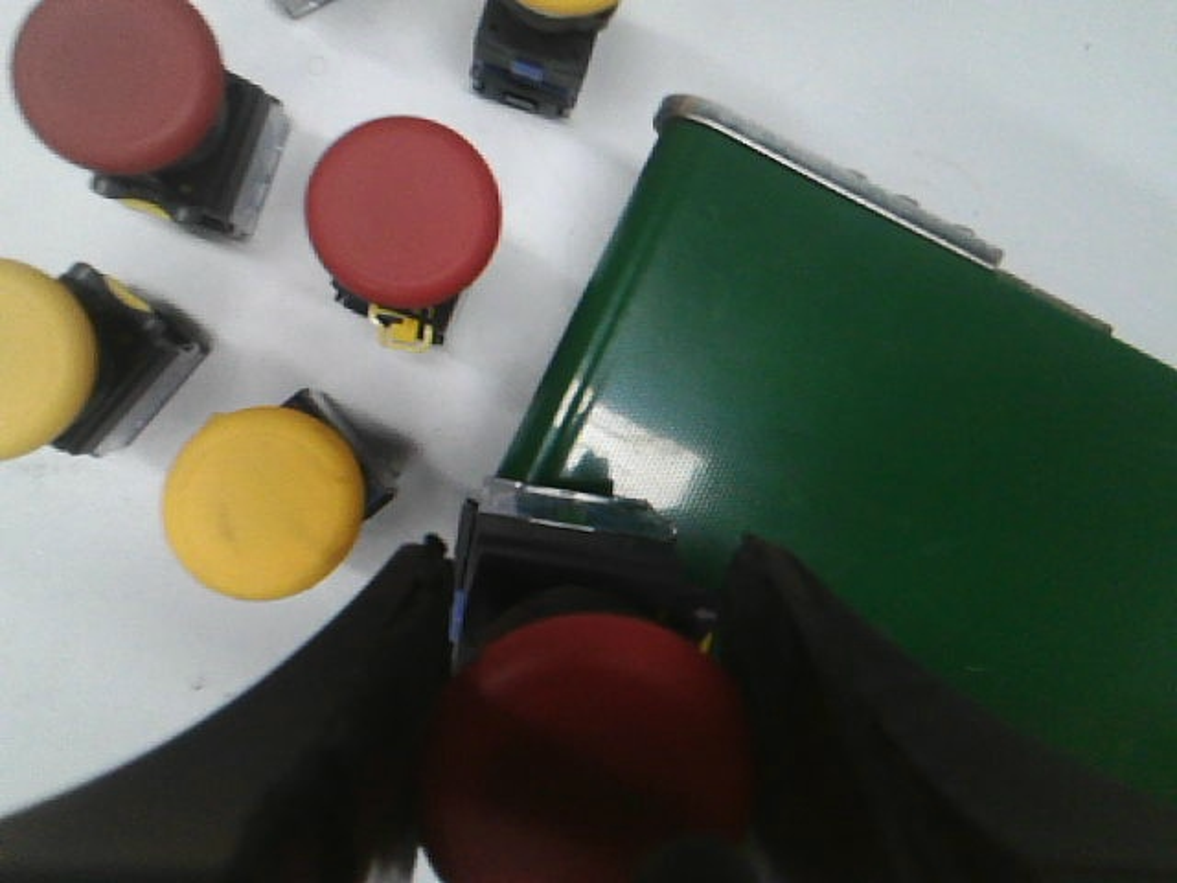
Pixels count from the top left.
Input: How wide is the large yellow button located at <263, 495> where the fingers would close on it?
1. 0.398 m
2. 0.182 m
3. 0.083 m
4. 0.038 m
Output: 4.
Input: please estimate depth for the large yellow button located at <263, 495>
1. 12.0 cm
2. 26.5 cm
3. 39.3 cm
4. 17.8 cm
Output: 4.
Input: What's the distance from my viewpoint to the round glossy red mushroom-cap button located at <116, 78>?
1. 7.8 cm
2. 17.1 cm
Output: 2.
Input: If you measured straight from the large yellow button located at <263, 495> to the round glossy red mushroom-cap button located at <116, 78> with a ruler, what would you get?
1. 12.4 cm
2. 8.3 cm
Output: 2.
